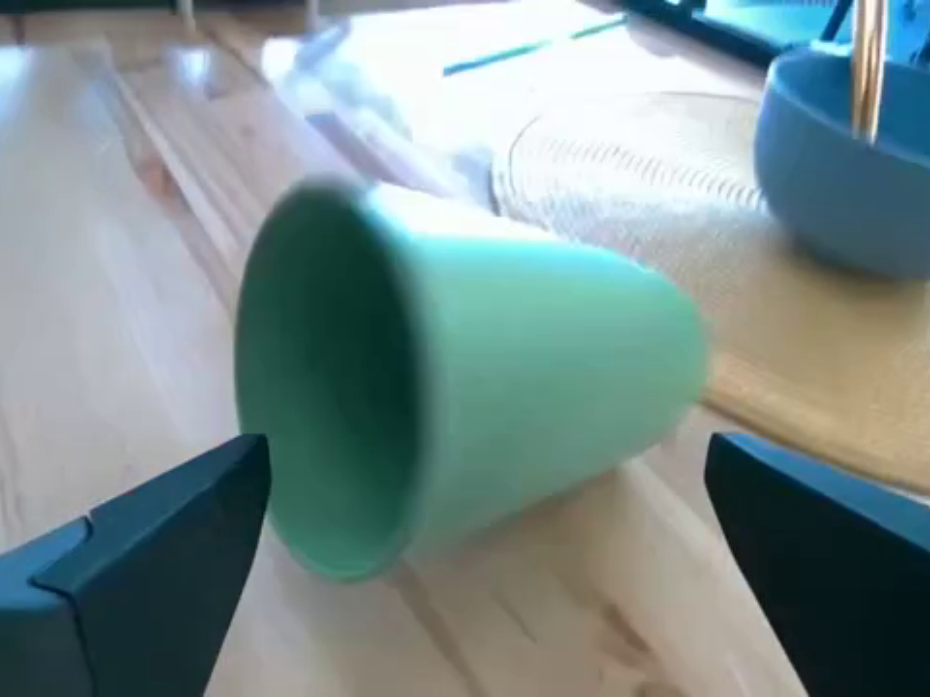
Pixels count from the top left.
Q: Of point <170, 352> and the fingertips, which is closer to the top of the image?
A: Point <170, 352> is nearer the top of the image than the fingertips.
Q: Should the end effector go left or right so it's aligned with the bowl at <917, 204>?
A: Right, judging by the image.
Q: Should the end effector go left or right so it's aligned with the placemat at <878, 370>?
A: Right, judging by the image.
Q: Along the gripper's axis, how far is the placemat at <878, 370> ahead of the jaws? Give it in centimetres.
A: 14.6 cm or so.
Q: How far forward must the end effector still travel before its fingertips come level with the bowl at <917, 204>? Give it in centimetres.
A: 15.5 cm in the pointing direction.
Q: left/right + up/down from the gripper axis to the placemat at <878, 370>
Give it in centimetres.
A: The gripper should go 17.4 cm to the right and 4.4 cm down.
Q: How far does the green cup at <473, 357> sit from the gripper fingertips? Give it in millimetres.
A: 18 mm away.
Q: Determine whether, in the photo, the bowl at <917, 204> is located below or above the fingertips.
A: The bowl at <917, 204> appears above the fingertips in the photo.
